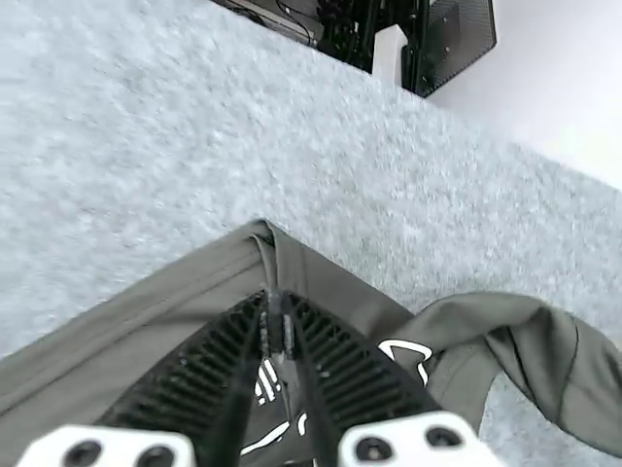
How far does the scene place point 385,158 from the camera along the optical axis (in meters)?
0.30

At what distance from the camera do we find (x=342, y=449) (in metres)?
0.07

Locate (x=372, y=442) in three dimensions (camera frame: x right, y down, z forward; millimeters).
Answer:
(12, 36, 75)

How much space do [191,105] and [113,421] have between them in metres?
0.21

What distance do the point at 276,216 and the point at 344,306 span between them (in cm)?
6.5

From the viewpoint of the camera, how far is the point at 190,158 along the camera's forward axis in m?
0.25

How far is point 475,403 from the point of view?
0.26 m

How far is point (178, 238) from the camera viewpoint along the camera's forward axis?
232 mm

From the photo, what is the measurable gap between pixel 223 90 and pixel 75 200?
106 mm

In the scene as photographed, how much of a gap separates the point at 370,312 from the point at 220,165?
12.1cm

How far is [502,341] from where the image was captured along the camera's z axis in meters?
0.26

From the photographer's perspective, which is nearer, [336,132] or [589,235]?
[336,132]

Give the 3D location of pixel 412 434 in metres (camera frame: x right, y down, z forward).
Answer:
(0.019, 0.035, 0.075)

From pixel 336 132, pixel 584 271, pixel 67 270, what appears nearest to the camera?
pixel 67 270

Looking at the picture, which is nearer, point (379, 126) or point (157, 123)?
point (157, 123)

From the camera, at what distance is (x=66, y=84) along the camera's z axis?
234 millimetres

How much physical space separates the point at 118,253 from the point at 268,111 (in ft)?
0.40

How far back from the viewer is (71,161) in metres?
0.22

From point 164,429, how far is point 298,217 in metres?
0.19

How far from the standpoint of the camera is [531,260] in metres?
0.32

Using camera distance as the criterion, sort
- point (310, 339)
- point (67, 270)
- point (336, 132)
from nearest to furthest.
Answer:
1. point (310, 339)
2. point (67, 270)
3. point (336, 132)

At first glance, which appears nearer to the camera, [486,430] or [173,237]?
[173,237]

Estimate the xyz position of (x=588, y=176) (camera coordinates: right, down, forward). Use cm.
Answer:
(24.5, -4.4, 37.5)
